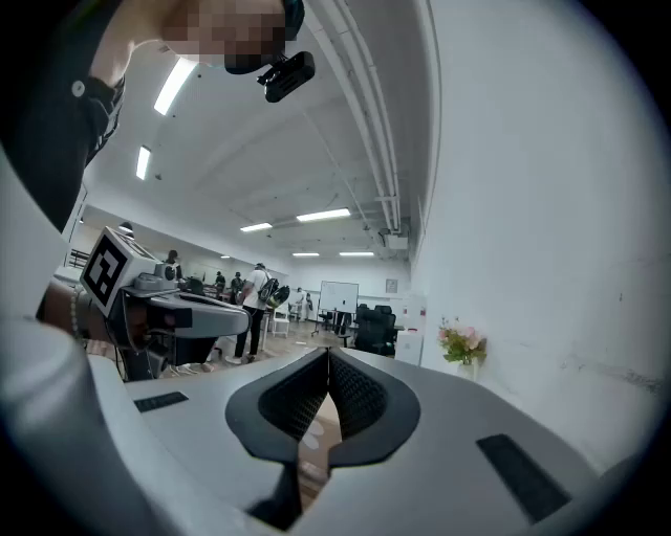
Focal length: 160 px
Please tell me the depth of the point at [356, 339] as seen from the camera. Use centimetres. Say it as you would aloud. Two hundred thirty-nine centimetres.
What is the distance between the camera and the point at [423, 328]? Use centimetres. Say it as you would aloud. One hundred sixty-three centimetres.
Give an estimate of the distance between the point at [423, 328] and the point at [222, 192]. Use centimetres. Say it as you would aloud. Five hundred forty-seven centimetres.
